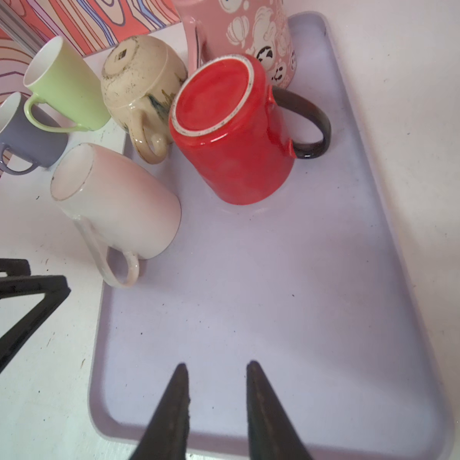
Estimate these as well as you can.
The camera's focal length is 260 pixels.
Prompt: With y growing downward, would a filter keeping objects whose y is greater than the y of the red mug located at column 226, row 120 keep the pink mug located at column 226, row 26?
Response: no

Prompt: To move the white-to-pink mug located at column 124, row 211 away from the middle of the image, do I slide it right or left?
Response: left

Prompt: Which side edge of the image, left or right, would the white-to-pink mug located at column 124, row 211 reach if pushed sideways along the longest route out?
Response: right

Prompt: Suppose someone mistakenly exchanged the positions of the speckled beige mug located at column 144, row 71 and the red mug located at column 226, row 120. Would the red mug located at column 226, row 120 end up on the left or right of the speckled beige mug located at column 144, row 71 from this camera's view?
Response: left

